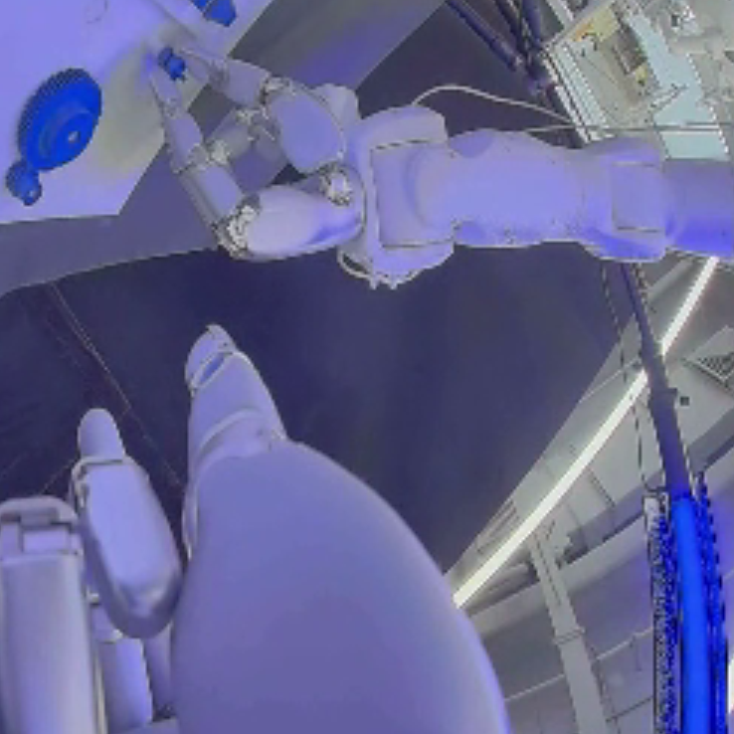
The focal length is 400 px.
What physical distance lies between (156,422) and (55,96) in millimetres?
775

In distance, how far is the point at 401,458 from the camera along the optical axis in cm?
102.8

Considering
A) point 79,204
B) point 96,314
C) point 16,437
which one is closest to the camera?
point 79,204

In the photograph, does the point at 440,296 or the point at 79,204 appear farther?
the point at 440,296

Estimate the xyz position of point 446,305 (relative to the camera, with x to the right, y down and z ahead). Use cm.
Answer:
(18.4, -11.4, 95.8)

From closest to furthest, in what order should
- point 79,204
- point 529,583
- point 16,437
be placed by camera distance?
1. point 79,204
2. point 16,437
3. point 529,583

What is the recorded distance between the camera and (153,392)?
83.5 cm

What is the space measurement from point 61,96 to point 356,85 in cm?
60.0

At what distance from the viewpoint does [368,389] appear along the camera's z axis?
0.959 meters

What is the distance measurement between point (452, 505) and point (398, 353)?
391 mm

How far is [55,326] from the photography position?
2.319 feet

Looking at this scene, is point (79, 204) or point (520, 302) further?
point (520, 302)

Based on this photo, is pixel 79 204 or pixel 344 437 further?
pixel 344 437

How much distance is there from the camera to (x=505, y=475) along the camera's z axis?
1.131m

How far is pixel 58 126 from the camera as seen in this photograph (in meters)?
0.186

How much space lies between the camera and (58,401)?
2.190 ft

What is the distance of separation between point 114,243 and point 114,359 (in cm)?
48.8

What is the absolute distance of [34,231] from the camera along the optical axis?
25.2 centimetres

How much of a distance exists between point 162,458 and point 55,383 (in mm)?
293

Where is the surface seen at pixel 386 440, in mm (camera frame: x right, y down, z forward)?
(49, 142, 1005)

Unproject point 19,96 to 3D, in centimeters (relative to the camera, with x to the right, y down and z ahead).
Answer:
(-18.0, -14.2, 15.9)

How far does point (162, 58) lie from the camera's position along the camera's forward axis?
0.810 feet

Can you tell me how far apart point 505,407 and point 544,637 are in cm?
200.3
